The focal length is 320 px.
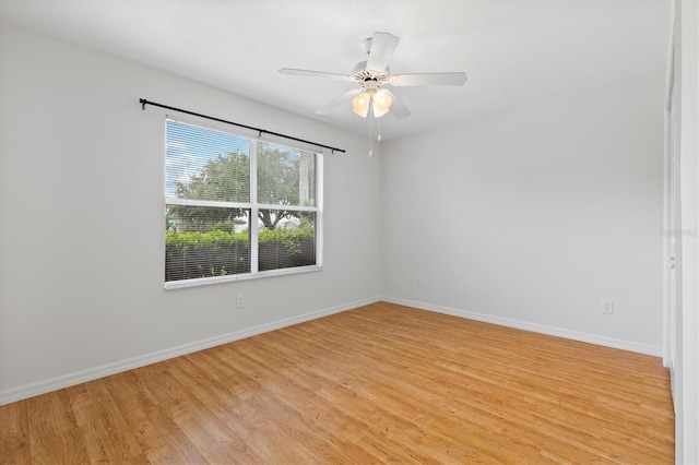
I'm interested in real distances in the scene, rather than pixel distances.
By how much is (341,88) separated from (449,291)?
288 centimetres

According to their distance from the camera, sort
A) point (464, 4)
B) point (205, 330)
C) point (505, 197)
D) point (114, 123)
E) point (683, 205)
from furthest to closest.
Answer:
point (505, 197), point (205, 330), point (114, 123), point (464, 4), point (683, 205)

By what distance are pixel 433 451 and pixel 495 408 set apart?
2.07 feet

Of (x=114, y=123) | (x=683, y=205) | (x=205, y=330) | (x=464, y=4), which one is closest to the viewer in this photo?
(x=683, y=205)

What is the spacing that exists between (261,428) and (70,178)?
223 centimetres

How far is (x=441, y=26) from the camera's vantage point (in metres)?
2.14

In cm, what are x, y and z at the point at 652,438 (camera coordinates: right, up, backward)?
(165, -112, -172)

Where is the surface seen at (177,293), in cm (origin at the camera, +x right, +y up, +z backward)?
(-157, -55, -288)

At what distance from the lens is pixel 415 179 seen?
181 inches

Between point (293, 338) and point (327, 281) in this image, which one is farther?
point (327, 281)

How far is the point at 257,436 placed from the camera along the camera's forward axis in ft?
5.79

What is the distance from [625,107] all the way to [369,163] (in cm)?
295

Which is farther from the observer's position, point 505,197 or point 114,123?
point 505,197

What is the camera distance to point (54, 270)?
2.25 metres

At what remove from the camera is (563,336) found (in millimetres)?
3336

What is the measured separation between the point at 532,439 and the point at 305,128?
11.9ft

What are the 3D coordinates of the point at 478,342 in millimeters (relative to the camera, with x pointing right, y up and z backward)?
(1316, -1116, -3205)

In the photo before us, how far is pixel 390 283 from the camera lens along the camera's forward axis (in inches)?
195

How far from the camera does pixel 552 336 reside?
132 inches

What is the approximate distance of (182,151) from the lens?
9.67ft

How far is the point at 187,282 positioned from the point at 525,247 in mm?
3616

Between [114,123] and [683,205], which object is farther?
[114,123]

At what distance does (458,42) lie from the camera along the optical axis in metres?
2.31
